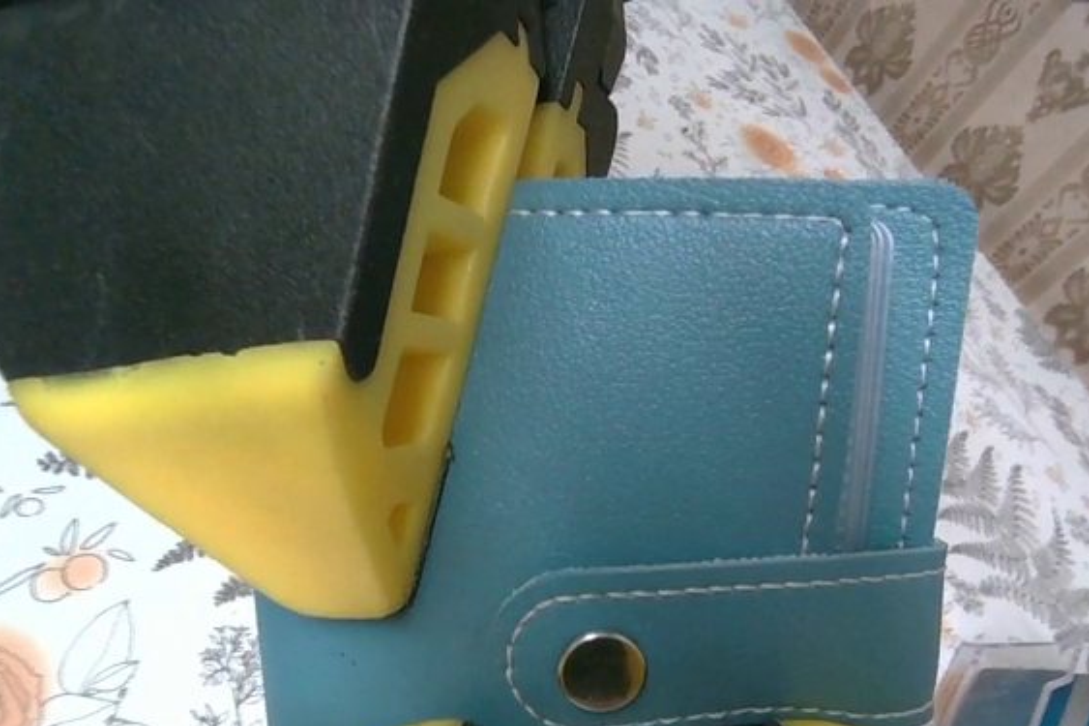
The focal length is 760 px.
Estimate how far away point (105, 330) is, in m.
0.06
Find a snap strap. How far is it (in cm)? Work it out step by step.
Position in the image: (652, 649)
Edge pixels: (506, 666), (938, 636)
Size in the image = √((938 - 506)² + (666 - 636)²) = 433 px
Real size ≈ 5.1 cm
Distance = focal length · real size / size in the image = 760 · 5.1 / 433 = 9.0 cm
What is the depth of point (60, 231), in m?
0.06
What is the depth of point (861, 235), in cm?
7.9
